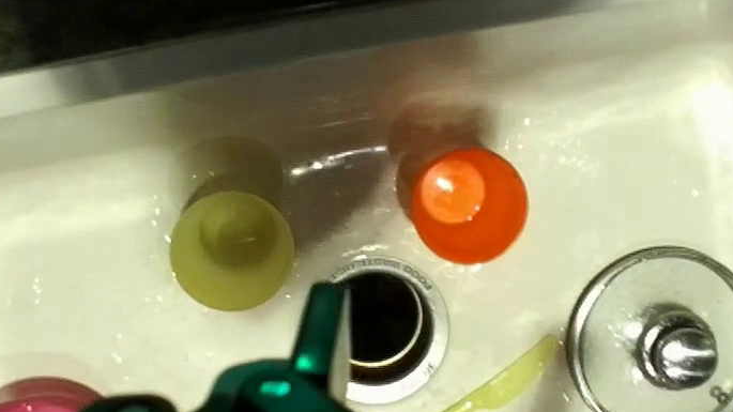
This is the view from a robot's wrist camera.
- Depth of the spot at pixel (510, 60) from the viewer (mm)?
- It's about 554 mm away.
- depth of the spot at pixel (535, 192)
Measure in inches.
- Roughly 23.2 in from the viewpoint.
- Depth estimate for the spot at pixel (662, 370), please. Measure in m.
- The camera is 0.557 m from the spot at pixel (662, 370).
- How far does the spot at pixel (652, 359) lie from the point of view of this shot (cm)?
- 56.2 cm from the camera.
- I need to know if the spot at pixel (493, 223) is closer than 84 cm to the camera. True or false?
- True
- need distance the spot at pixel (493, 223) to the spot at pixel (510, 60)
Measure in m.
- Close to 0.116 m.
